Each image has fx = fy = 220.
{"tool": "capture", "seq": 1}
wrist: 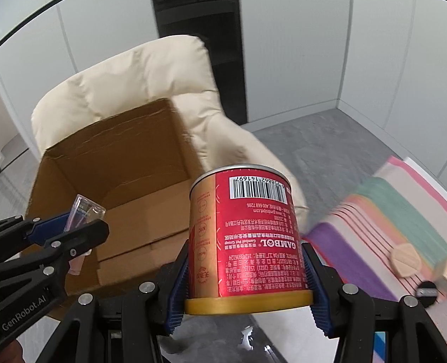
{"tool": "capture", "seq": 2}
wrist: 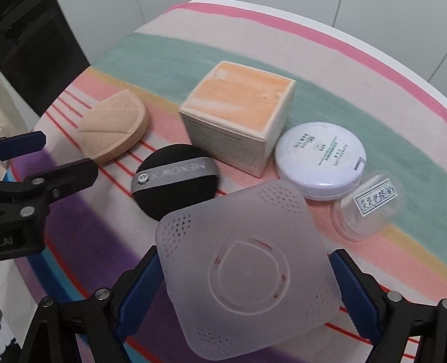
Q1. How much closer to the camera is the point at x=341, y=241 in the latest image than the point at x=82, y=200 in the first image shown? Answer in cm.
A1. 2 cm

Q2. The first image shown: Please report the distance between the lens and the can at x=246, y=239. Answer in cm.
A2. 8 cm

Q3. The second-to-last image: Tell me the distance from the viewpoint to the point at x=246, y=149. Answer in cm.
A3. 40 cm

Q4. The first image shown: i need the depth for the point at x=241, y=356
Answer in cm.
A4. 55 cm

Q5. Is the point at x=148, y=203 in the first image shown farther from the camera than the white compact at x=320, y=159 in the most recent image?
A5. yes

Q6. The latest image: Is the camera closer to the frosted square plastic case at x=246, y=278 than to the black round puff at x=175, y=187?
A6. yes

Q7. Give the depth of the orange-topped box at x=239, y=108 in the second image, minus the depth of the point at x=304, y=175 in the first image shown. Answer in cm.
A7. -92 cm

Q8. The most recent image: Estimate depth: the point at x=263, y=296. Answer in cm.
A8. 9 cm

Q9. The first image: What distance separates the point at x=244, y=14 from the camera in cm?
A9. 77 cm

